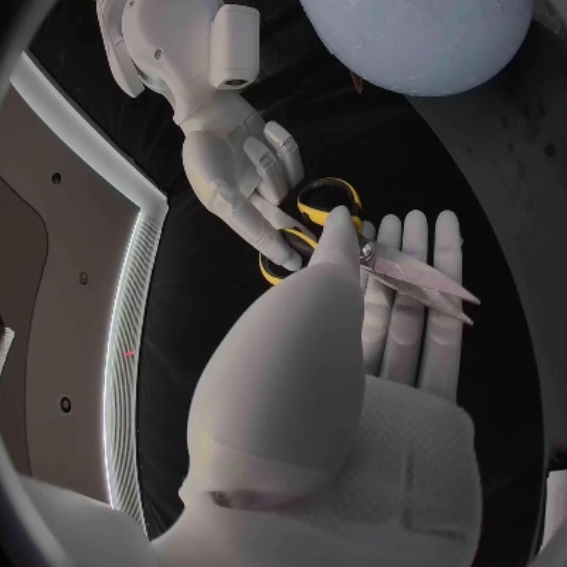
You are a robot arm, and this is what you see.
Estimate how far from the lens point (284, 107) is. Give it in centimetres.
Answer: It's about 103 centimetres away.
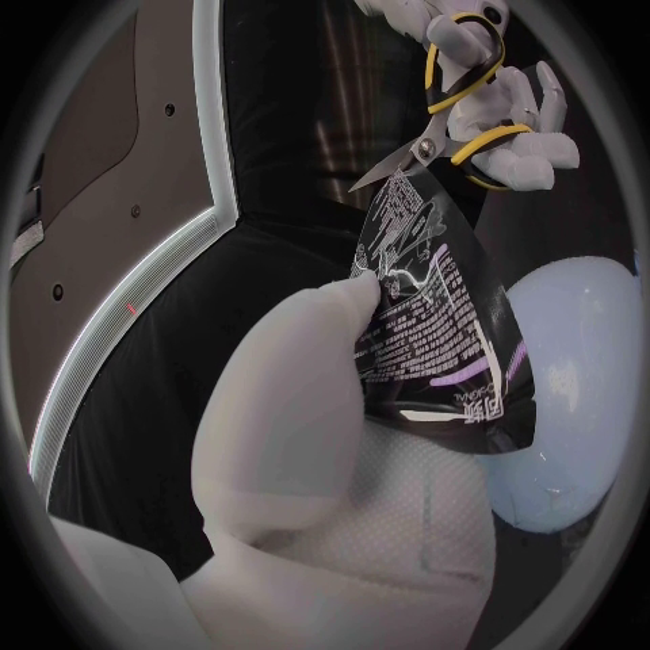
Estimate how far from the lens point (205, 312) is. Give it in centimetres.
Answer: It's about 89 centimetres away.
